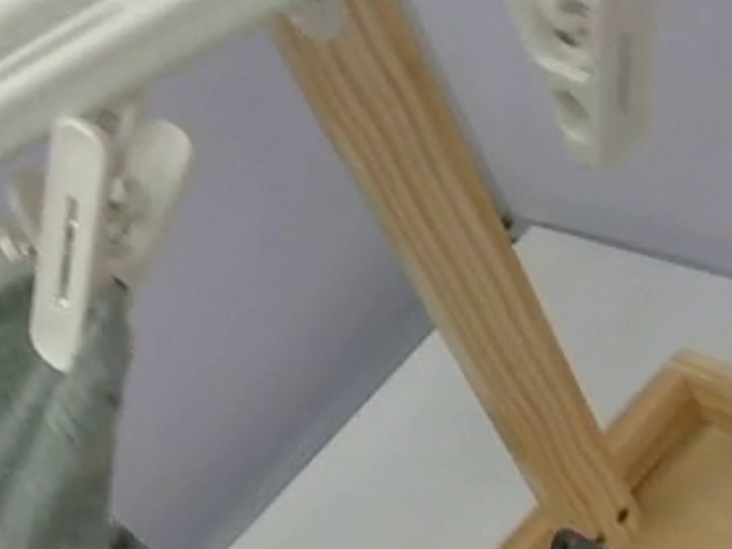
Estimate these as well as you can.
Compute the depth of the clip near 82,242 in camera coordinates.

19.8 centimeters

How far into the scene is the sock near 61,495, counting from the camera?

21.1 centimeters

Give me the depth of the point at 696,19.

63.0 centimeters

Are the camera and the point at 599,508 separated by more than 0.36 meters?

yes

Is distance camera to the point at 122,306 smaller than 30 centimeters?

yes

